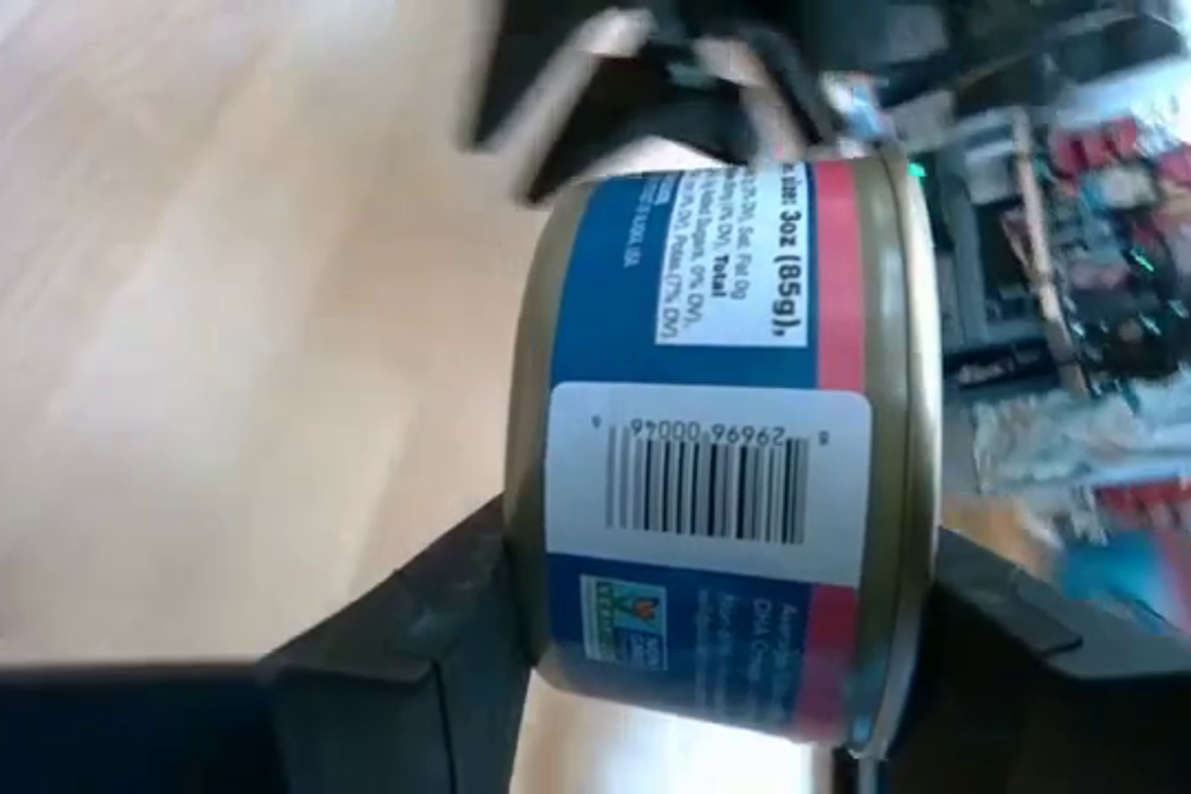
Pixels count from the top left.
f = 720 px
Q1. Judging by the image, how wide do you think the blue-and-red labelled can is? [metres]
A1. 0.045 metres

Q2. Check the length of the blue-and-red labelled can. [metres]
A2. 0.067 metres

